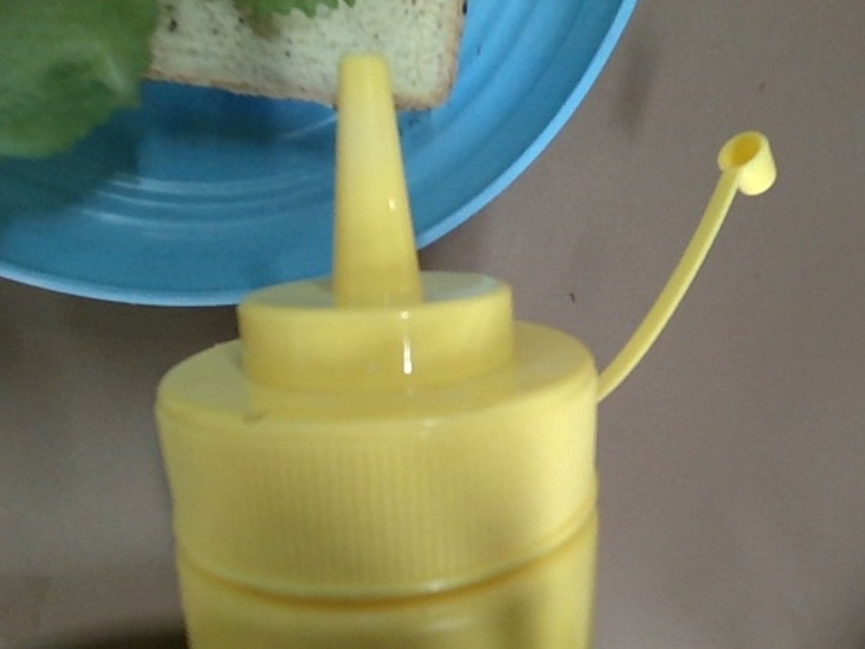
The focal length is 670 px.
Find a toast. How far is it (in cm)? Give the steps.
Location: (263, 40)
Edges: (153, 45), (459, 45)
Span in the image = 459 − 153 = 306 px
Actual span ≈ 6.4 cm
Depth = focal length × actual span ÷ span in the image = 670 × 6.4 ÷ 306 = 14.0 cm
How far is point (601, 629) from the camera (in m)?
0.32
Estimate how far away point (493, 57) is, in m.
0.16
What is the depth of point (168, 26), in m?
0.13
